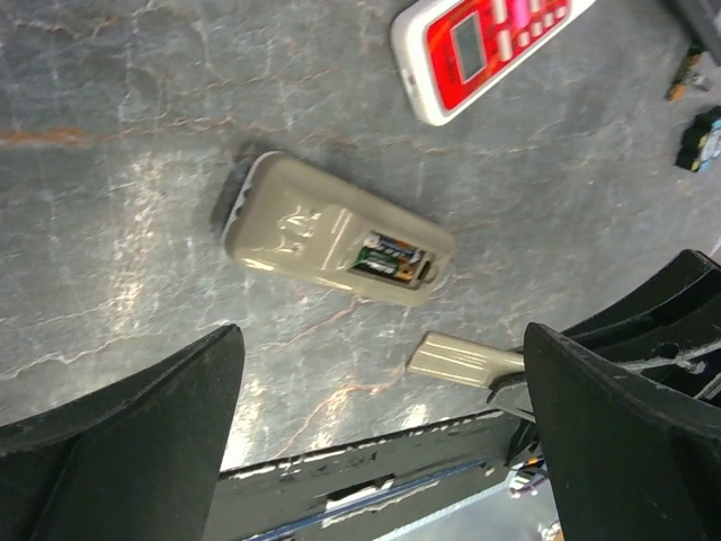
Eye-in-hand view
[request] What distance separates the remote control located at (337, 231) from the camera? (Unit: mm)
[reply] 214 mm
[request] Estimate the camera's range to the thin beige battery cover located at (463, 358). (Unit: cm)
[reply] 21.1 cm
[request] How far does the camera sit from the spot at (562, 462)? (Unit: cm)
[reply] 11.2 cm
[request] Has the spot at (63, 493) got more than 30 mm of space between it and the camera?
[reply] Yes
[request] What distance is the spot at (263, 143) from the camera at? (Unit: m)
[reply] 0.201 m
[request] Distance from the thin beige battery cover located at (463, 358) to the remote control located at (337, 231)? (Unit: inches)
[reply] 3.1 in
